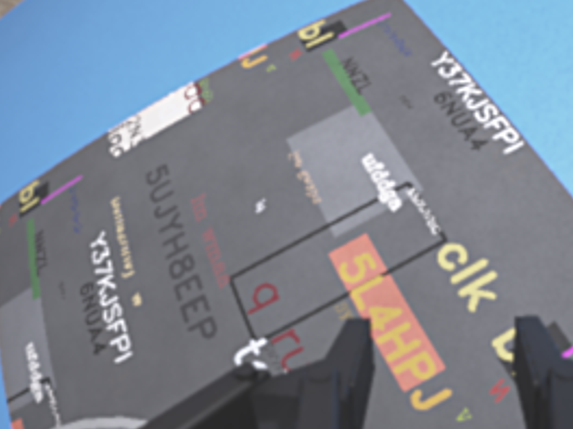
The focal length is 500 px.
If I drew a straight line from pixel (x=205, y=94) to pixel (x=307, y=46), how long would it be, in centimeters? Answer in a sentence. From pixel (x=205, y=94) to pixel (x=307, y=46) it is 6.4cm.
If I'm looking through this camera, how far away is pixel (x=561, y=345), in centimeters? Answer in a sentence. Relative to the camera, pixel (x=561, y=345) sits at a depth of 16.3cm.
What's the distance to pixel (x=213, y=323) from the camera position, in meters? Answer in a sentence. Pixel (x=213, y=323) is at a depth of 0.216m.
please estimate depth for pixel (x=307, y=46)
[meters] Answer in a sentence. Pixel (x=307, y=46) has a depth from the camera of 0.276m.
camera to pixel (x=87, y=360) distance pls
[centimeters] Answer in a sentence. Pixel (x=87, y=360) sits 23.0cm from the camera.
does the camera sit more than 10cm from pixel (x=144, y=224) Yes.
